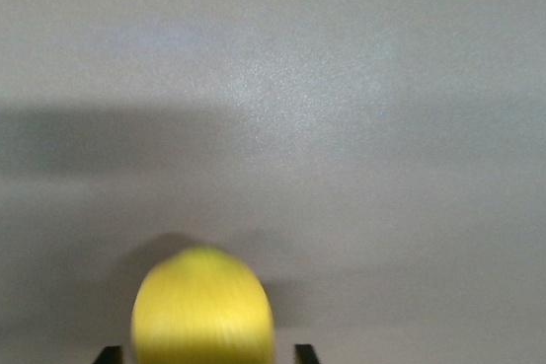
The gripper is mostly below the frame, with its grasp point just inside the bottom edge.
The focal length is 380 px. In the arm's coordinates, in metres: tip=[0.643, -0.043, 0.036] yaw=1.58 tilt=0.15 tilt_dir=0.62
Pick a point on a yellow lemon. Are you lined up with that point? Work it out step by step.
Yellow lemon: at (202, 325)
Where the gripper would land: (209, 357)
Gap right in the picture ~ -0.002 m
Gap up in the picture ~ 0.018 m
Picture right, in the arm's axes = (cos(yaw), sin(yaw)) = (cos(1.58), sin(1.58)) = (-0.009, 1.000)
Picture up, in the arm's axes = (-sin(yaw), cos(yaw)) = (-1.000, -0.009)
Move = gap right * picture right + gap up * picture up = -0.002 * (-0.009, 1.000) + 0.018 * (-1.000, -0.009) = (-0.018, -0.002) m
New position = tip + move = (0.643, -0.043) + (-0.018, -0.002) = (0.625, -0.045) m
Length of the move = sqrt((-0.018)**2 + (-0.002)**2) = 0.018 m
Lined up (within 0.02 m)? 0.018 < 0.02, so yes
